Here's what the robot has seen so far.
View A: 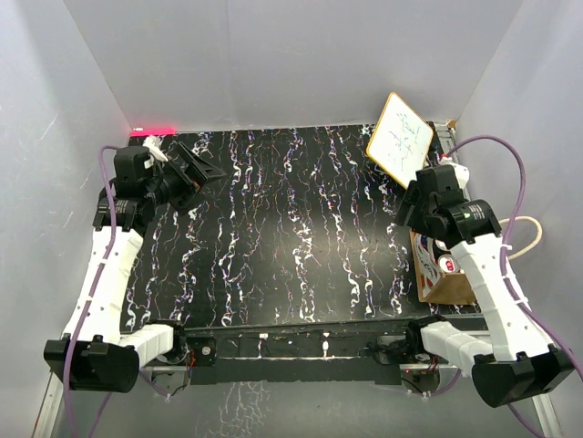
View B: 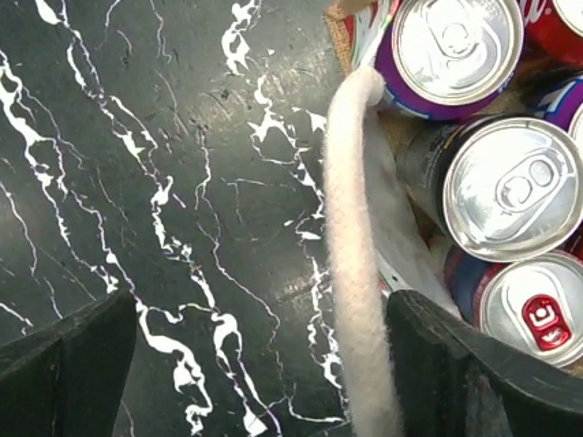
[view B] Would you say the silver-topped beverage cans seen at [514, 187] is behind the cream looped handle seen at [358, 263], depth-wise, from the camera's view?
Yes.
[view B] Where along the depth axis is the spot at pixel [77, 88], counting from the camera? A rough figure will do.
Roughly 35 cm.
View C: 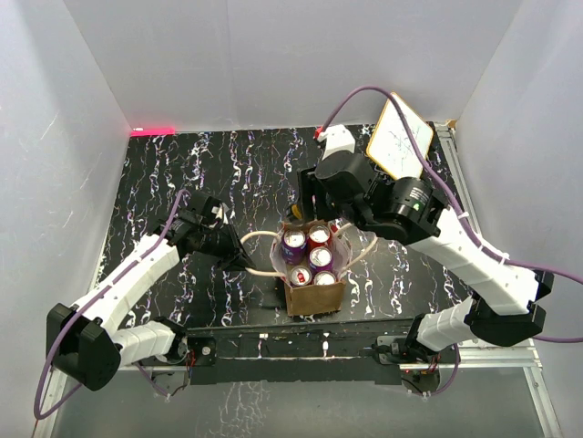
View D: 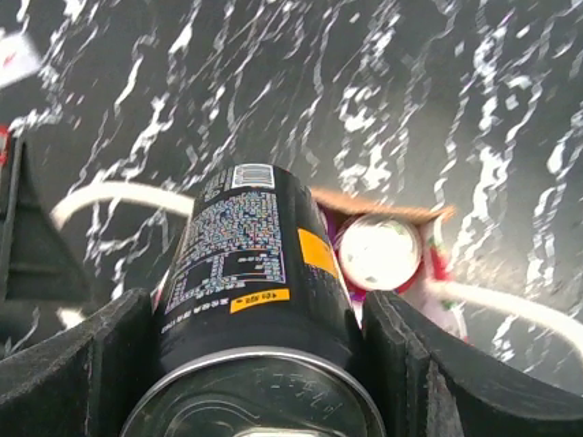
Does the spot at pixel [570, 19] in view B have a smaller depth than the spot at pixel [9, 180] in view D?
Yes.
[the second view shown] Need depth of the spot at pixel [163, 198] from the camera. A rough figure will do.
Roughly 36 cm.
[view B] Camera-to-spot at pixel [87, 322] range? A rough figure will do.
Roughly 11 cm.
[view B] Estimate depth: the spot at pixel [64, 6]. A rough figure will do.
Roughly 34 cm.
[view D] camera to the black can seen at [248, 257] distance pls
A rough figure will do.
Roughly 14 cm.
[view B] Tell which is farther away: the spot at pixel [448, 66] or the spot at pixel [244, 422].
The spot at pixel [244, 422].
